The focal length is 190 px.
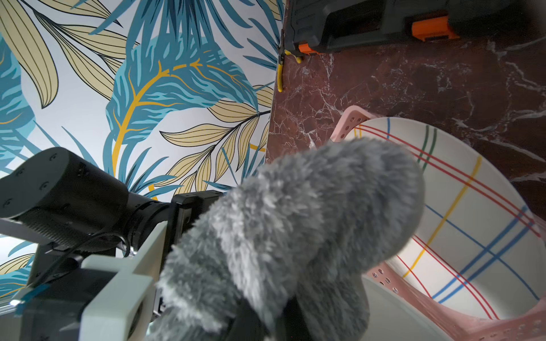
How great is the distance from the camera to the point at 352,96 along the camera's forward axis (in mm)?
382

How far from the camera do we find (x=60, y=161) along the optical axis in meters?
0.15

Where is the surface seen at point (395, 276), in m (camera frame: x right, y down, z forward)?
(0.218, 0.173, 0.327)

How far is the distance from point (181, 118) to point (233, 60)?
0.773 feet

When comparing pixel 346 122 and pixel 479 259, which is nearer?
pixel 479 259

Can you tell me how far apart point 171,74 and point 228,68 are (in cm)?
16.9

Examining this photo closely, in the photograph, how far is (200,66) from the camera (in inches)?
22.30

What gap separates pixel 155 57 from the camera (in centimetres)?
50.8

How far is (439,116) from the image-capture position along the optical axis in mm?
267

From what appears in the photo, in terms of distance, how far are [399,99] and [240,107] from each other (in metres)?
0.49

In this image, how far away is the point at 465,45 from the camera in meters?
0.24

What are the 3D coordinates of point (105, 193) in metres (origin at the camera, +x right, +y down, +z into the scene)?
(-0.141, 0.021, 0.166)

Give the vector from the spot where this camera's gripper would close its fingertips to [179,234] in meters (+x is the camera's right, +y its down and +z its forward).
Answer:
(-0.077, 0.004, 0.070)

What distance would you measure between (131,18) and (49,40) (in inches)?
6.70

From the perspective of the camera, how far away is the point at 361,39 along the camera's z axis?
0.30m

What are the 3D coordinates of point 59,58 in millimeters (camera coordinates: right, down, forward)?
(-465, -227, 426)

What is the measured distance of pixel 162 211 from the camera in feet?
0.64

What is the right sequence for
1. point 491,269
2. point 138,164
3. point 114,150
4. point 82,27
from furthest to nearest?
point 138,164 > point 114,150 > point 82,27 > point 491,269

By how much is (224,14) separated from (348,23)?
37.9cm

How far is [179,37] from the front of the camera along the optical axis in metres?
0.52

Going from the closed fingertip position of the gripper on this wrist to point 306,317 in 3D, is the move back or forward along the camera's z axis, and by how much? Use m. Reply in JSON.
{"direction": "back", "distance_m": 0.023}

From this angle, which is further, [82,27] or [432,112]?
[82,27]

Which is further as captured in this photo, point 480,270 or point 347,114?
point 347,114

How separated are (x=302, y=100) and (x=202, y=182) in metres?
0.45

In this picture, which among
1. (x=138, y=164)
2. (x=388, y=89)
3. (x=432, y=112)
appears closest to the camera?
(x=432, y=112)

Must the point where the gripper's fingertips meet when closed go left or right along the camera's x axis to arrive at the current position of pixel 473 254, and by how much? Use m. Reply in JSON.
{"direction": "right", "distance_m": 0.219}

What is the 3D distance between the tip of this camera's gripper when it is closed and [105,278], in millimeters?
88
